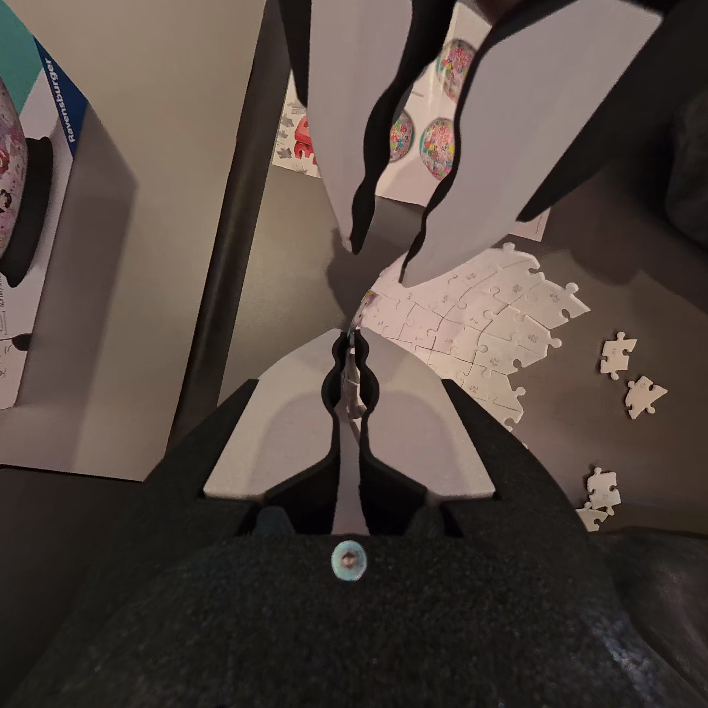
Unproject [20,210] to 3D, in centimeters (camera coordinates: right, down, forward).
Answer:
(-17.5, -7.5, 15.6)

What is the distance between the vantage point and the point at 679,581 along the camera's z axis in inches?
7.41

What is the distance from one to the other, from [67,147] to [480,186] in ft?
0.771

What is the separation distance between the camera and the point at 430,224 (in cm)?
9.6

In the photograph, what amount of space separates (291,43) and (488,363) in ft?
0.586

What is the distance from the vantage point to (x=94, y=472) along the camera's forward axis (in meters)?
0.184

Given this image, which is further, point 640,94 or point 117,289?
point 117,289

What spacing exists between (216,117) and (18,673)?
362 millimetres

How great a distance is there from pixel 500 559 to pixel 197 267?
0.212m

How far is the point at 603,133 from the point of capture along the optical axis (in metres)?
0.062

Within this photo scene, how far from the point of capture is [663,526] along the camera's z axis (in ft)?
0.846

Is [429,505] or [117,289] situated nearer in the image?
[429,505]

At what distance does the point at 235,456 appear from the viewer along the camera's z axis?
0.071 meters

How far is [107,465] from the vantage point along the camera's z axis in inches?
7.28

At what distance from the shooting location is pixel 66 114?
0.169 metres

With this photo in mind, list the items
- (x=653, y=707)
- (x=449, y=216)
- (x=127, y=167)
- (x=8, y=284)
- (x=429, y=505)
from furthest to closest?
(x=127, y=167) → (x=8, y=284) → (x=449, y=216) → (x=429, y=505) → (x=653, y=707)

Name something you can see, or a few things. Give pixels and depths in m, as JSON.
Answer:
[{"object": "dark worktop", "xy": [298, 245], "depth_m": 0.204}, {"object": "instruction sheet", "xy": [425, 145], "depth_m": 0.218}, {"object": "puzzle box", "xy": [49, 214], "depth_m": 0.172}, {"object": "half-built puzzle ball", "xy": [471, 329], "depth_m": 0.191}]

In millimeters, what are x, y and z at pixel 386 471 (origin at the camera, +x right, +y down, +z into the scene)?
(7, 27, 67)
